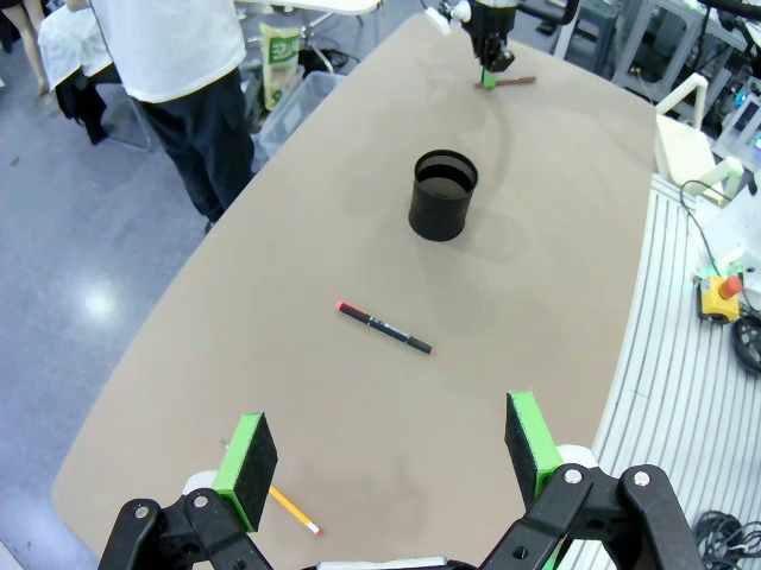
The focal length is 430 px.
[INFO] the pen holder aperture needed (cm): 7.4
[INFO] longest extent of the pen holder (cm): 12.3
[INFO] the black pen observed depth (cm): 54.8
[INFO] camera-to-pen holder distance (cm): 56.7
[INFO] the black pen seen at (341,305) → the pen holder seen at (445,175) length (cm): 22.4
